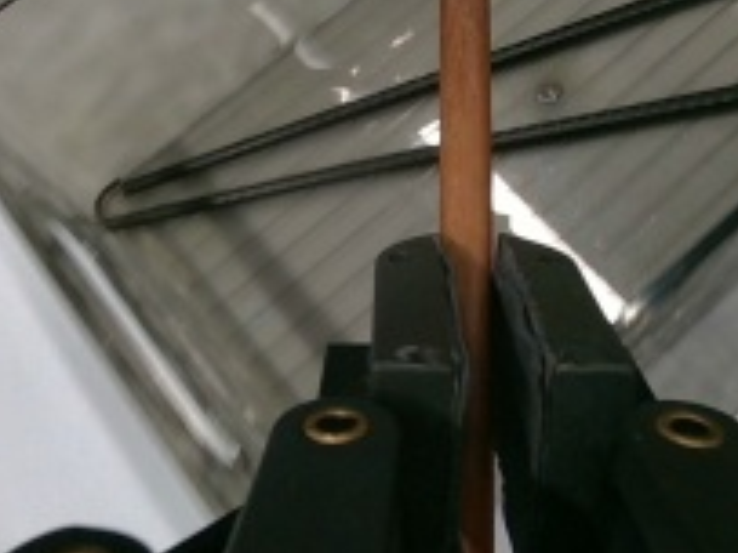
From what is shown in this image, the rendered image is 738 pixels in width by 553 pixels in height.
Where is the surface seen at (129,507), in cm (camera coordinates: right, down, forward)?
(-6.4, 6.1, 21.5)

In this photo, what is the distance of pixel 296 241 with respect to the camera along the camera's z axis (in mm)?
232

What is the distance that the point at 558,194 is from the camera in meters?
0.221

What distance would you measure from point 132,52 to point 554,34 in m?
0.125

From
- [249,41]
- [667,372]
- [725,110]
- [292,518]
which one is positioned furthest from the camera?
[249,41]

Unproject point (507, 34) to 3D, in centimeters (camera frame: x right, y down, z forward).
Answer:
(4.3, -7.6, 24.4)

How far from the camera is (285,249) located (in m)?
0.232

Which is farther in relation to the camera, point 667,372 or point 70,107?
point 70,107

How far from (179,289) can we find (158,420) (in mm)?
98

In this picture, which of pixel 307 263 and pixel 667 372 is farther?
pixel 307 263

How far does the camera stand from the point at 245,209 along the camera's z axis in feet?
0.785

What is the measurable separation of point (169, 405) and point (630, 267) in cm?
12.5

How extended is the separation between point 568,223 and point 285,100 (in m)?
0.098

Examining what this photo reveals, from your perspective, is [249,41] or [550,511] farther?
[249,41]

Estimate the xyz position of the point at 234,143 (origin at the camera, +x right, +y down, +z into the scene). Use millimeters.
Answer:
(-41, -41, 243)

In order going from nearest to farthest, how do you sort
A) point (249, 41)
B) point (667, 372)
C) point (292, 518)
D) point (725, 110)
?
point (292, 518) < point (667, 372) < point (725, 110) < point (249, 41)

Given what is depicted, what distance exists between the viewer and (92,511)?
217 mm

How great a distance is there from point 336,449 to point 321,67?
0.207 meters

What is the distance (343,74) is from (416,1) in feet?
0.116

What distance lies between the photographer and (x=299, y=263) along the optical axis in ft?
0.752

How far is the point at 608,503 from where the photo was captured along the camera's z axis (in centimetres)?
7.0

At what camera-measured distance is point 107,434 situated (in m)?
0.224

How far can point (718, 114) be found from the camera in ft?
0.720
